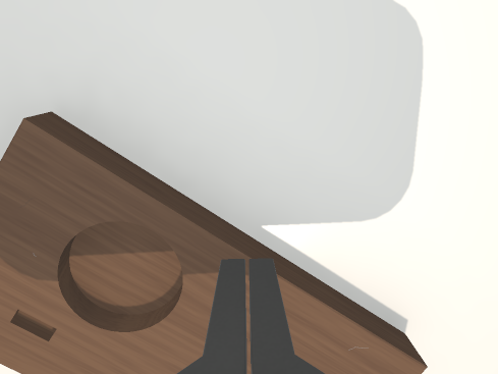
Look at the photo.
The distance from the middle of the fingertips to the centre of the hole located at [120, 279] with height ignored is 0.039m.
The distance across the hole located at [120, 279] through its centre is 0.038m.
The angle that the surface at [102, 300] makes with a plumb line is 89 deg.
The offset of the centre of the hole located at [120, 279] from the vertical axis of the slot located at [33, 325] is 0.033m.
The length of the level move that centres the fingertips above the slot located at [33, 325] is 0.070m.
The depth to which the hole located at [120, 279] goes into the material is 0.010m.
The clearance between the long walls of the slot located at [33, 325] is 0.006m.
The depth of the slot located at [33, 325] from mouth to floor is 0.004m.
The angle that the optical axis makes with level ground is 74 deg.
